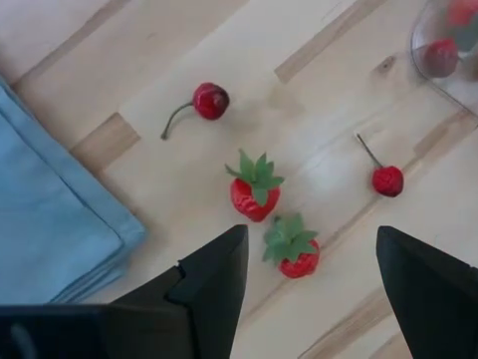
<question>so is the grey-blue folded cloth near column 32, row 199 left of the tool tip or what</question>
<answer>Yes</answer>
<question>In the approach direction, what's the distance between the fingertips and the grey-blue folded cloth near column 32, row 199?</question>
<answer>3.2in forward.</answer>
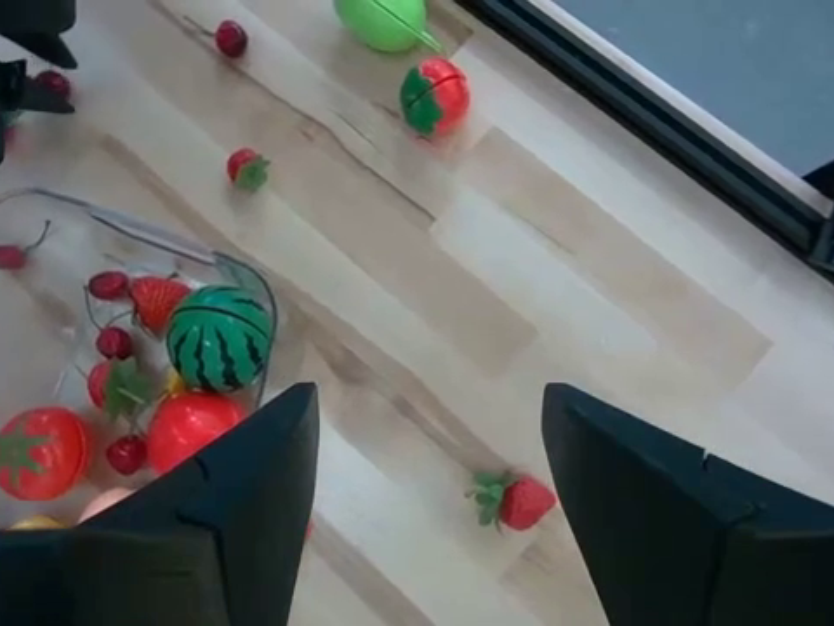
<question>so is the striped green melon near column 219, row 336 left of the tool tip or what</question>
<answer>Yes</answer>
<question>In the approach direction, what's the distance between the fingertips and the striped green melon near column 219, row 336?</question>
<answer>7.4in forward.</answer>
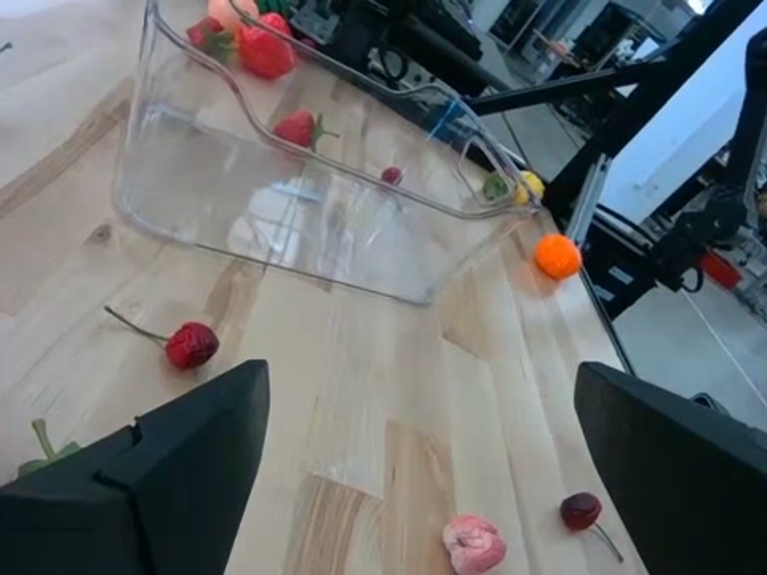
<question>so is the stemmed cherry near column 190, row 345 left of the tool tip or what</question>
<answer>Yes</answer>
<question>In the approach direction, what's the distance between the fingertips and the stemmed cherry near column 190, row 345?</question>
<answer>3.1in forward.</answer>
